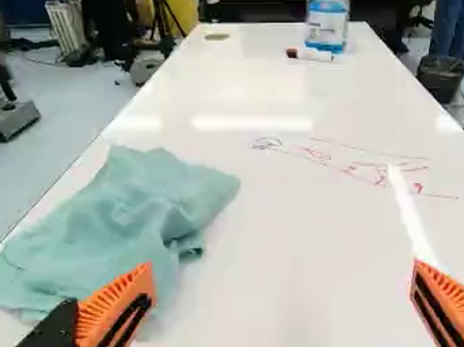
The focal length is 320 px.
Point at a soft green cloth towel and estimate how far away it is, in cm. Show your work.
Position in the image: (144, 210)
Edges: (36, 319), (206, 167)
Size in the image = sqrt((206 - 36)^2 + (319 - 167)^2) = 228 px
True size ≈ 22.6 cm
Depth = focal length * true size / size in the image = 320 * 22.6 / 228 = 31.7 cm
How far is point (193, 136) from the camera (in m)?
0.510
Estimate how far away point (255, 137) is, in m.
0.508
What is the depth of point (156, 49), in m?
3.030
